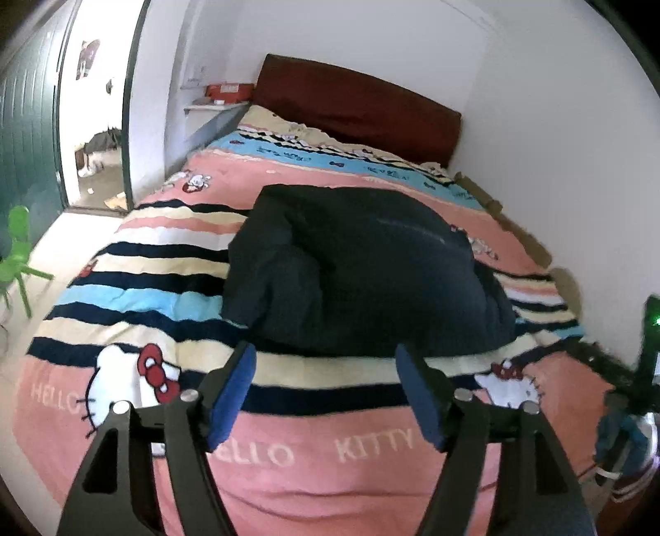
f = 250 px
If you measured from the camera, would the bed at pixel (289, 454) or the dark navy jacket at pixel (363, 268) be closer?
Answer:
the bed
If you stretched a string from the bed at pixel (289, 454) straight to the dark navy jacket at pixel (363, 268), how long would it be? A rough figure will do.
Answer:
0.22 m
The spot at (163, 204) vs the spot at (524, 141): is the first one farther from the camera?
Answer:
no
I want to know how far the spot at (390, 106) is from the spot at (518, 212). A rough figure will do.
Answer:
1.06 m
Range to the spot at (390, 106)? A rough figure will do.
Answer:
1.38 m
